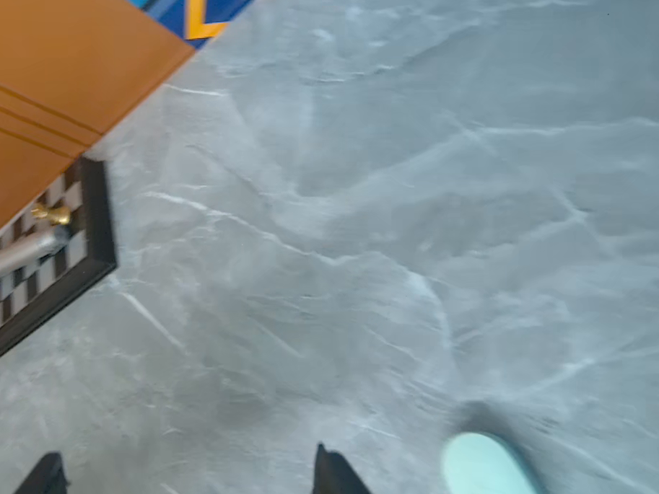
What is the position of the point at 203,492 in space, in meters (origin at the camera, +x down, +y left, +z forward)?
(0.204, 0.114, 0.437)

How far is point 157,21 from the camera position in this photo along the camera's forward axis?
52.8 centimetres

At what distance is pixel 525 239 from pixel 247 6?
394 mm

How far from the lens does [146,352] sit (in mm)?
504

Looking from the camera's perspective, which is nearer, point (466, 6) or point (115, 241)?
point (466, 6)

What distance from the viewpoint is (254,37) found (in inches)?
20.18

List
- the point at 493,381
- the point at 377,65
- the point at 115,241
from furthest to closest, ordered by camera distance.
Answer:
1. the point at 115,241
2. the point at 377,65
3. the point at 493,381

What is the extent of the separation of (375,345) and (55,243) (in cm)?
40.3

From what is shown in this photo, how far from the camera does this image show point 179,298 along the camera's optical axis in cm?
49.5

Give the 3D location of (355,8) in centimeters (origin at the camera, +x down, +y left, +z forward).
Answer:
(-20.5, -2.1, 45.4)

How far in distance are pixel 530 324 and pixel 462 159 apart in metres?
0.111

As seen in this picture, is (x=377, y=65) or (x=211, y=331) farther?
(x=211, y=331)

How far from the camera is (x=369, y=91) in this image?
430mm

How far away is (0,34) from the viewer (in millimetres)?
464

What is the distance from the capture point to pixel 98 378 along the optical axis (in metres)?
0.536

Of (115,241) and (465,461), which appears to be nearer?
(465,461)

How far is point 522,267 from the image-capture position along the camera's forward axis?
1.159 ft

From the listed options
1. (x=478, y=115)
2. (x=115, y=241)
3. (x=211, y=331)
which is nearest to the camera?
(x=478, y=115)

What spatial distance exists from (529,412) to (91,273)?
455 millimetres

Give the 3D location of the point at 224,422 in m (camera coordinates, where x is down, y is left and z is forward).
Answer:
(0.146, 0.096, 0.440)

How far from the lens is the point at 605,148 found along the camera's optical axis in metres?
0.344

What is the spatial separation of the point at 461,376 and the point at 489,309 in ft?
0.144

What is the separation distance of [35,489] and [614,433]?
314mm
